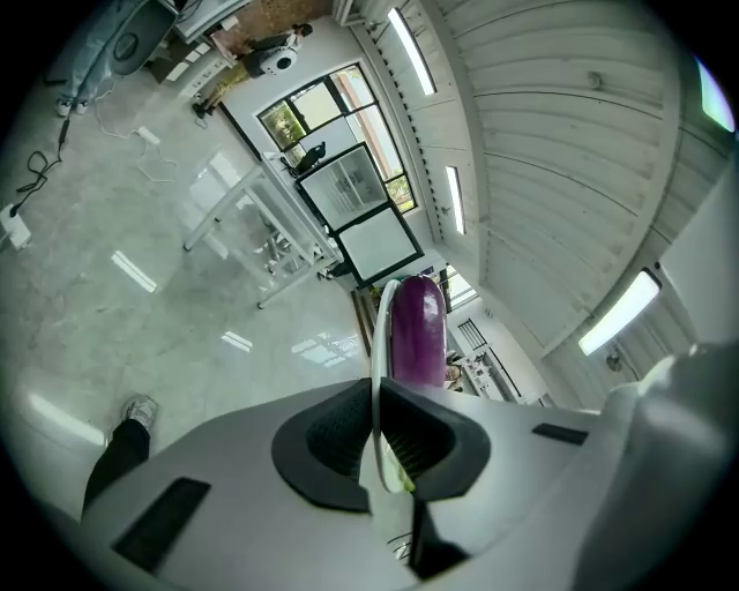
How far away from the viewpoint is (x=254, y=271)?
1407 millimetres

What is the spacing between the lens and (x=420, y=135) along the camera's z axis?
2.69 metres

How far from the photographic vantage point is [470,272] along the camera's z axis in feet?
12.74

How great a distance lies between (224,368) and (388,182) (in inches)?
175.54

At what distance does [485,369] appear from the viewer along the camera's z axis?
2.37m

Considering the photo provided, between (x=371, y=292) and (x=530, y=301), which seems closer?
(x=530, y=301)

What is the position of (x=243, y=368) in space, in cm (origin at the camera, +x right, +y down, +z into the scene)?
(-78.1, 45.1, 87.1)

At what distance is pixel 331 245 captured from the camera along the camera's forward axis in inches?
44.59

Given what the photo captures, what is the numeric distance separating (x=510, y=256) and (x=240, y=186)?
11.235 ft

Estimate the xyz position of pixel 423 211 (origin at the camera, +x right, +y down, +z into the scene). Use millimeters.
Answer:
(1348, -2185, 4246)

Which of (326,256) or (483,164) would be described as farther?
(483,164)

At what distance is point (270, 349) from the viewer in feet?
3.86

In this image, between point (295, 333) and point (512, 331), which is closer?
point (295, 333)

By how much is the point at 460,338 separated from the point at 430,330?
4.56m

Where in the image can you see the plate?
[378, 348]

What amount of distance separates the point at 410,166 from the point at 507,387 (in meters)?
4.69

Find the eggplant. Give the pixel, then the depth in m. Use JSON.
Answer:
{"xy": [418, 327], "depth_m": 0.129}

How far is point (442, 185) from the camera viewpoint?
3.19m

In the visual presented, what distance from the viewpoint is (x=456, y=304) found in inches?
175.31
